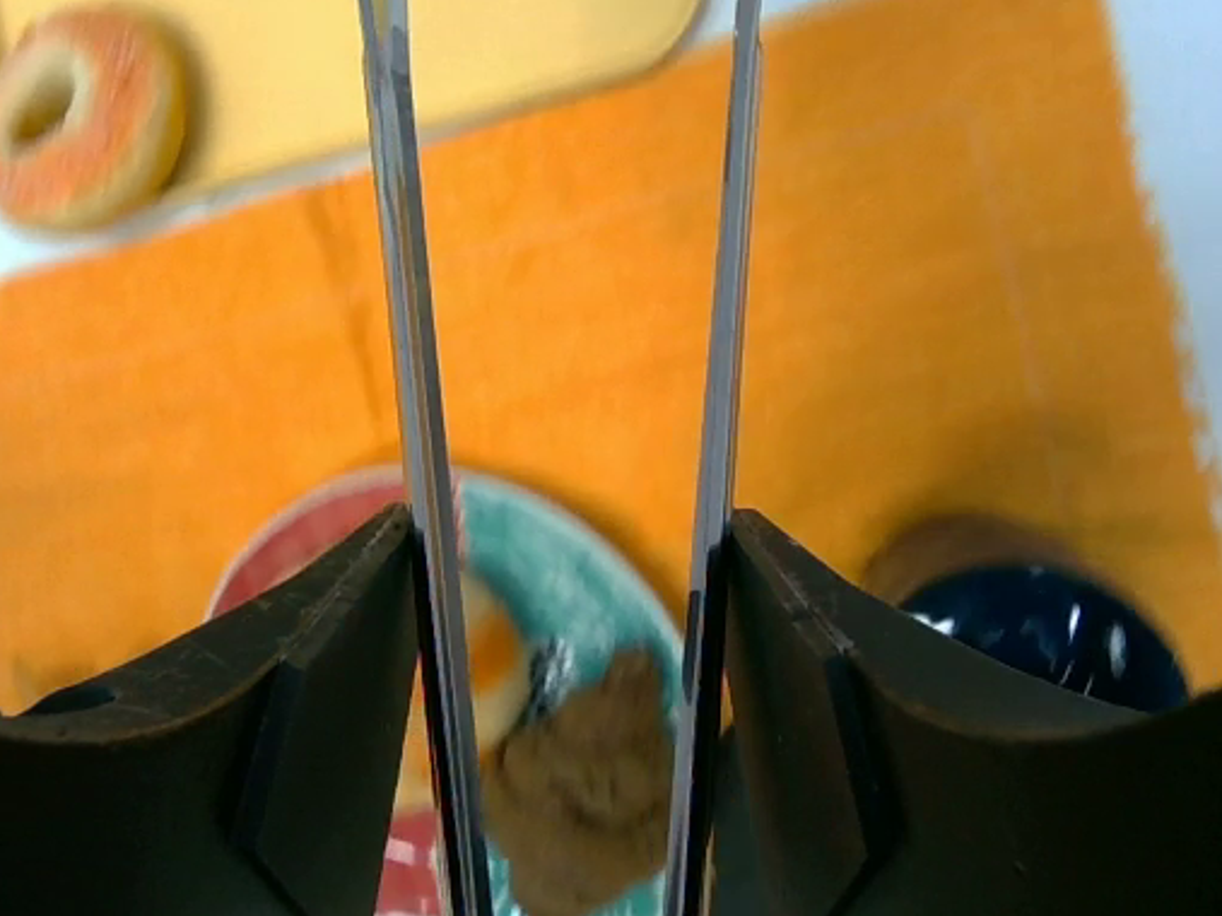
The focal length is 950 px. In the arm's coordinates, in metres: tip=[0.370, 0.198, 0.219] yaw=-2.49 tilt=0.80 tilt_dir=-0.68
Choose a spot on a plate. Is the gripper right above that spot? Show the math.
Plate: at (613, 574)
Going straight down, the gripper lands at: (707, 401)
Gap right in the image: about -0.033 m
Gap up in the image: about -0.063 m
Image right, in the arm's axes = (cos(yaw), sin(yaw)) = (cos(-2.49), sin(-2.49)) = (-0.795, -0.606)
Image up, in the arm's axes = (-sin(yaw), cos(yaw)) = (0.606, -0.795)
Move = gap right * image right + gap up * image up = -0.033 * (-0.795, -0.606) + (-0.063) * (0.606, -0.795) = (-0.012, 0.070) m
Target = tip + move = (0.370, 0.198) + (-0.012, 0.070) = (0.358, 0.268) m
Distance to move = sqrt((-0.012)^2 + 0.070^2) = 0.071 m
Lined up (within 0.02 m)? 0.071 >= 0.02, so no
